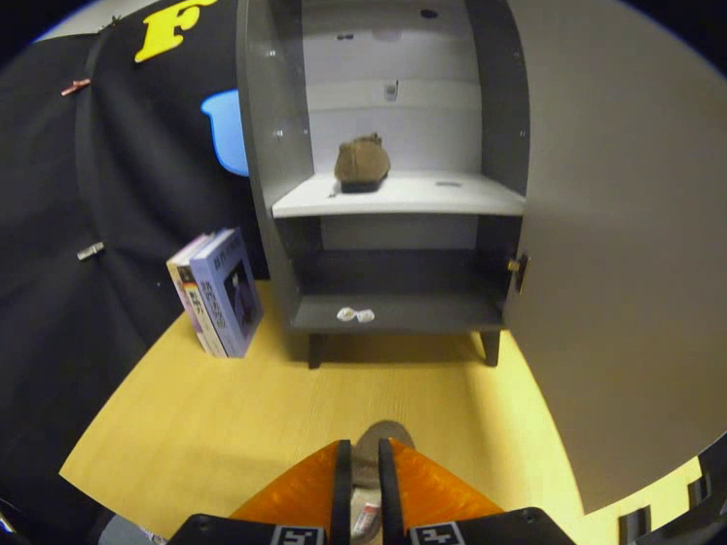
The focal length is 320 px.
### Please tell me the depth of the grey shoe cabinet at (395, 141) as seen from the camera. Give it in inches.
I'd say 23.4 in.

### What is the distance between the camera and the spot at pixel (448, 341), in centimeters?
About 59.2 cm.

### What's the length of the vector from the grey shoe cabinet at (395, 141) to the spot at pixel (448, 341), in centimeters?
Somewhere around 46.7 cm.

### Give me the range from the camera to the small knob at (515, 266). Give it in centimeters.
Approximately 40.1 cm.

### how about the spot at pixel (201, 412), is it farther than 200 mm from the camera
Yes

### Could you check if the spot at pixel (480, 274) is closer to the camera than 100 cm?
Yes

